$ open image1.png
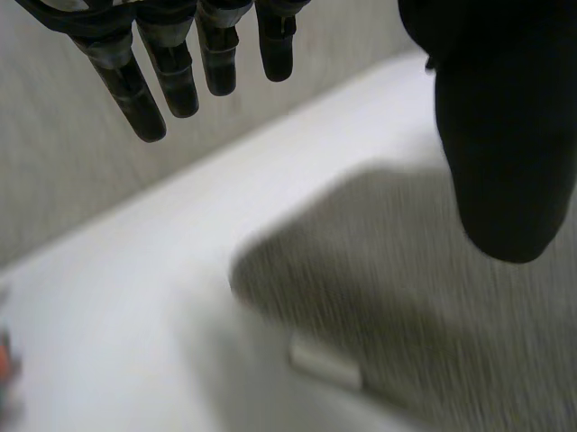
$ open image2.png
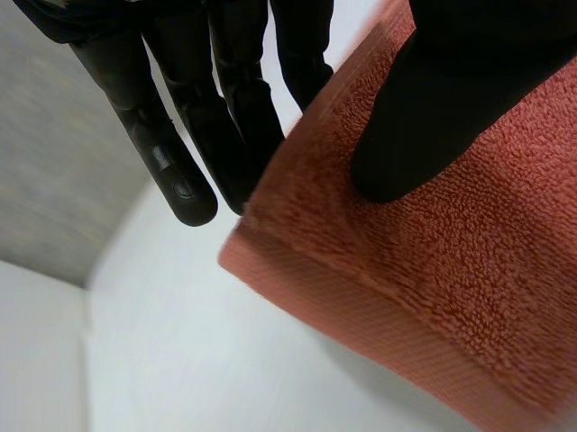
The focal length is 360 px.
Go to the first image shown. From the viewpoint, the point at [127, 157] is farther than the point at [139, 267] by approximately twenty centimetres.
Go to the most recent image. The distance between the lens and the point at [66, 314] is fifty-three centimetres.
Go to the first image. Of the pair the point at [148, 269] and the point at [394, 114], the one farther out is the point at [394, 114].
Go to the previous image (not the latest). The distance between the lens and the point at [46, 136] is fifty-two centimetres.
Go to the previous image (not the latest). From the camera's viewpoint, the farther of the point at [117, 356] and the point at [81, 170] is the point at [81, 170].
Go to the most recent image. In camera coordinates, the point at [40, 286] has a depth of fifty-six centimetres.
